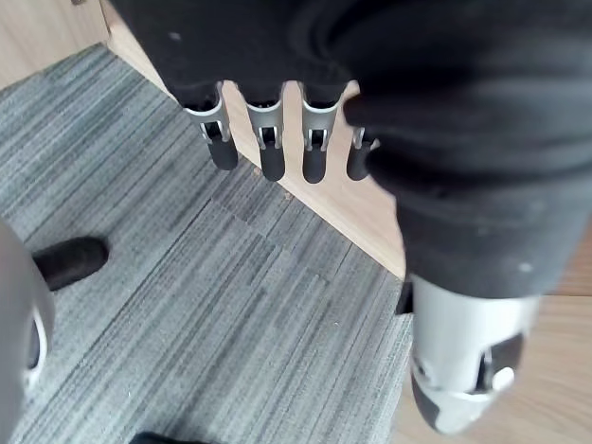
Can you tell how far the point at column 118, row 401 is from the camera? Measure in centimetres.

Roughly 46.2 centimetres.

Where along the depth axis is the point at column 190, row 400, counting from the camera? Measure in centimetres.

49.5 centimetres, roughly.

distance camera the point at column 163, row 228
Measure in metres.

The depth is 0.535 metres.

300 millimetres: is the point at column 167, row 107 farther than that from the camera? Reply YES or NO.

YES

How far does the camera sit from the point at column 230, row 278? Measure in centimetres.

Around 55.7 centimetres.

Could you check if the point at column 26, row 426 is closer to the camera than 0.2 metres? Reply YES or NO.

NO

